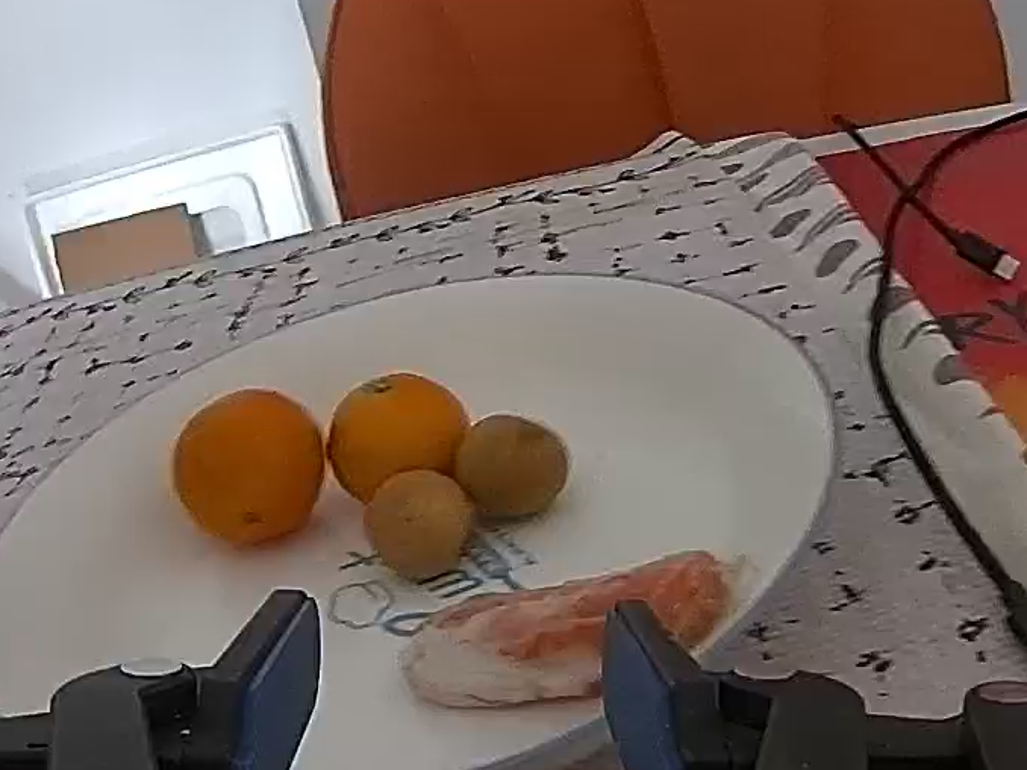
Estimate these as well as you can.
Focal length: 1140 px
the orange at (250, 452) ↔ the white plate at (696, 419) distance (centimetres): 10.9
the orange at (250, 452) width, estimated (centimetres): 3.8
